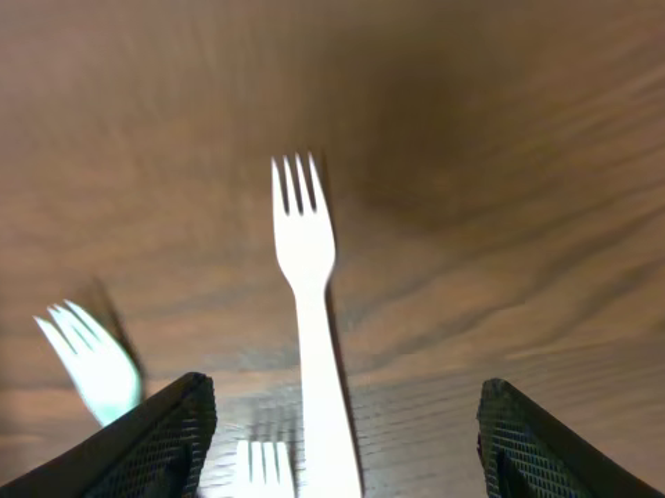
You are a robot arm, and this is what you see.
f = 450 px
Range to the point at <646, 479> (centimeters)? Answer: 19
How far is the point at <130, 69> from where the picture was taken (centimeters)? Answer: 21
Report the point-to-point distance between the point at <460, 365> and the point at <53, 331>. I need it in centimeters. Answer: 19
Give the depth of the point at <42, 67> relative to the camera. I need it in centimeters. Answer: 22
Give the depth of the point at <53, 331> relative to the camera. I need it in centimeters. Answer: 21
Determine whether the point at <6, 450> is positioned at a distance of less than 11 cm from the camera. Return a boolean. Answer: false
